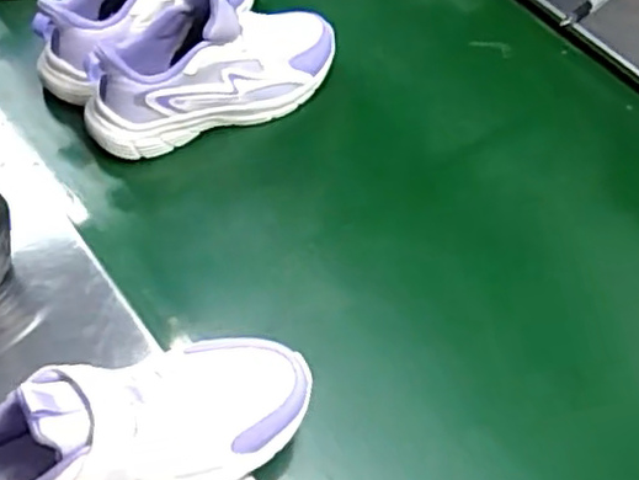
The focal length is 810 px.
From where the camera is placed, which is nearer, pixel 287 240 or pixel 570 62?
pixel 287 240

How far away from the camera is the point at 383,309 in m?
0.68

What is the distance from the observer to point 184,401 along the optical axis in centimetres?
52.4

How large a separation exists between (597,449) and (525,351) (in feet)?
0.29

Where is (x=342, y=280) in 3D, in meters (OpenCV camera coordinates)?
(0.019, 0.033, 0.690)

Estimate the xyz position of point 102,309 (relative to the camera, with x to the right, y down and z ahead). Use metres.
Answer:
(-0.169, 0.053, 0.635)

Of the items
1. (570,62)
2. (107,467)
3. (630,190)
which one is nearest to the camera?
(107,467)

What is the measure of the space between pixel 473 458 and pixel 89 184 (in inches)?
16.38

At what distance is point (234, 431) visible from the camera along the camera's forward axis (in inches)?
20.91

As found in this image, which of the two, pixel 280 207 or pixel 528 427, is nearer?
pixel 528 427

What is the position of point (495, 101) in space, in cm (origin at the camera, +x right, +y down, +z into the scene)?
(18.0, -14.2, 82.8)

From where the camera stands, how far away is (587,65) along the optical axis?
2.840ft

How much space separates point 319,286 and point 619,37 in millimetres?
474

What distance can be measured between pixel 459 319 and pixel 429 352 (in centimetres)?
4.1

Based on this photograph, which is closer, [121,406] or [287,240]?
[121,406]

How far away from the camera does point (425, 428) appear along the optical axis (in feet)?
2.08

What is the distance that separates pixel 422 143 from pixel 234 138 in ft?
0.60

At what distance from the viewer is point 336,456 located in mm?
622

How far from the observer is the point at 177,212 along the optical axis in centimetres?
72.8

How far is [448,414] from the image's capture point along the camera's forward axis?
25.10 inches

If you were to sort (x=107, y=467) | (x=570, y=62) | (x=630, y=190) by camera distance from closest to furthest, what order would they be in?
(x=107, y=467) → (x=630, y=190) → (x=570, y=62)

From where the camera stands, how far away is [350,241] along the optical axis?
0.72 meters

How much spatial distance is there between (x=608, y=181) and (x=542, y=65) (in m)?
0.15
